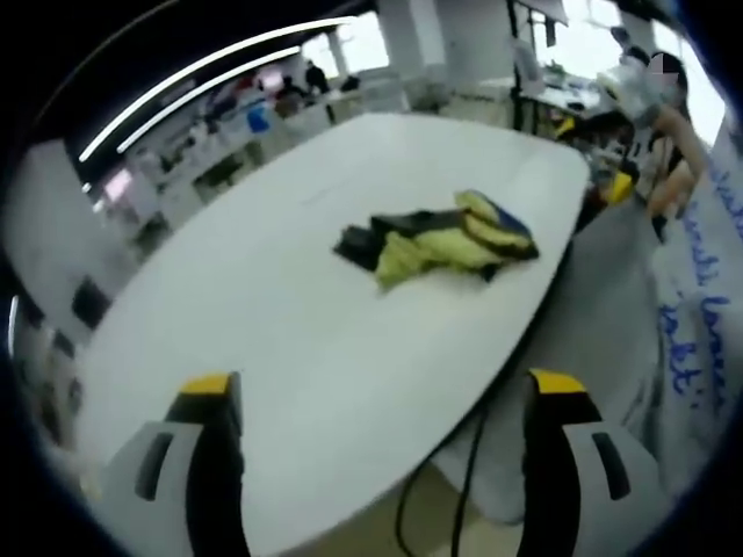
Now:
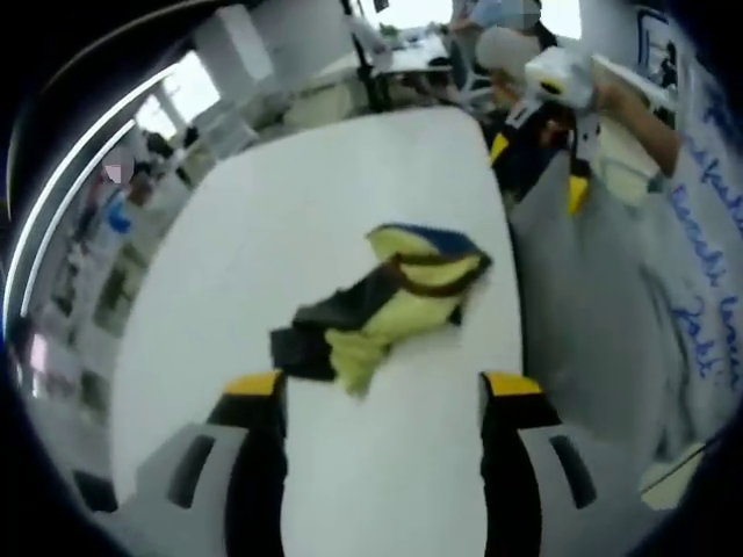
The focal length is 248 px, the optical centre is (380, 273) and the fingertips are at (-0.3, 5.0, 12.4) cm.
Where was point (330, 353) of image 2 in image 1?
[383, 248]
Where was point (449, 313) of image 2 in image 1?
[484, 263]
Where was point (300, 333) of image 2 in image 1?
[371, 226]
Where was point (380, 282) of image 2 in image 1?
[446, 216]
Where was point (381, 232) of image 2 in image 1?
[466, 193]
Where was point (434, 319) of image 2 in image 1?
[471, 258]
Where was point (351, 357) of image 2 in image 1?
[396, 257]
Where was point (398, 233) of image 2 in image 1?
[478, 198]
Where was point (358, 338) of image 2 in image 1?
[410, 246]
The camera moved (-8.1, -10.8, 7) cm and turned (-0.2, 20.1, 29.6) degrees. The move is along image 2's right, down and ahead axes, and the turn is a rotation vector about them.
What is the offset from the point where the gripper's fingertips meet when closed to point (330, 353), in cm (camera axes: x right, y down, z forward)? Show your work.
In image 1: (383, 248)
Lens distortion: small
With the camera's turn undone = (383, 248) rotated by (0.2, -20.1, -29.6) degrees = (282, 271)
Parallax in y = 271 - 353 = -82 px
Pixels from centre = 271 - 273 = -2 px
Depth = (focal length * move down - pixels from centre * move ahead) / parallax = (248 * (-10.8) - (-2) * 7) / (-82) = (-2678.4 - (-14)) / (-82) = -2664.4 / (-82) = 32.5 cm
Right of the camera ~ -7.0 cm
Down from the camera ~ 11.1 cm
Offset = (right, down, depth) - fingertips = (-7.0, 11.1, 32.5) - (-0.3, 5.0, 12.4) = (-6.7, 6.1, 20.1) cm
Is that point where the fingertips would close? no
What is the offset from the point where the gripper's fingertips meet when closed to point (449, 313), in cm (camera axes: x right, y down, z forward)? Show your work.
In image 1: (484, 263)
Lens distortion: too large to triangulate
Depth by eye ~ 29.6 cm
Right of the camera ~ 8.6 cm
Down from the camera ~ 5.0 cm
Offset = (right, down, depth) - fingertips = (8.6, 5.0, 29.6) - (-0.3, 5.0, 12.4) = (8.9, 0.0, 17.2) cm
Is that point where the fingertips would close? no
